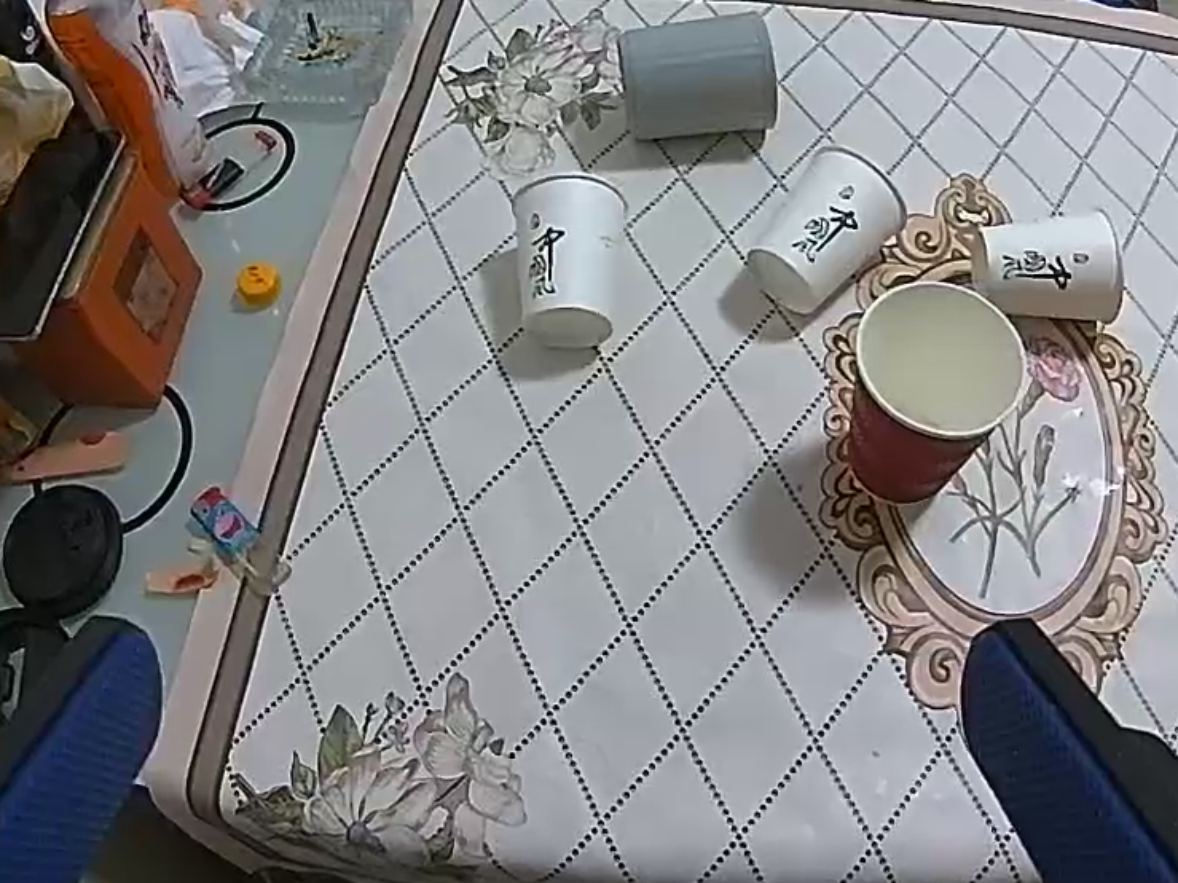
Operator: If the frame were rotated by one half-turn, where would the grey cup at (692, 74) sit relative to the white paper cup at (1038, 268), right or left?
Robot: right
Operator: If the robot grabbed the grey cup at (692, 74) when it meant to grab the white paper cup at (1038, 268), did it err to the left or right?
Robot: left
